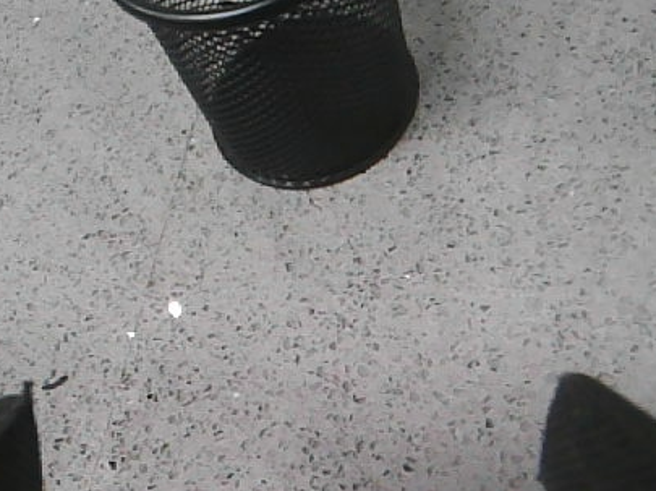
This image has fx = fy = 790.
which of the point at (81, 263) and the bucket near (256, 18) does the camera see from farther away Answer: The point at (81, 263)
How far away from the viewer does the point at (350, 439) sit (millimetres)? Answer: Approximately 245 mm
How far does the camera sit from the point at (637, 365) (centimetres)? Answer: Approximately 23.7 cm
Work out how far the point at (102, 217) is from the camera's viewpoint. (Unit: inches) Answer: Approximately 12.0 in
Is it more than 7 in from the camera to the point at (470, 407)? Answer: Yep
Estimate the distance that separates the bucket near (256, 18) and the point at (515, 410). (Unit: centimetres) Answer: Approximately 13.5 cm
